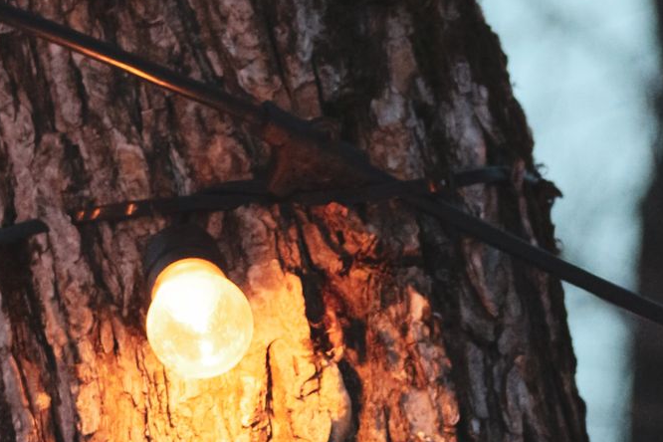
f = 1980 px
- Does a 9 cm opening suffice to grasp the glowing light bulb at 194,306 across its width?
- Yes.
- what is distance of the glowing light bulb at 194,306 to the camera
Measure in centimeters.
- 86.1 cm.
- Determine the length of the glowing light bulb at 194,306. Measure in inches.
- 2.6 in.
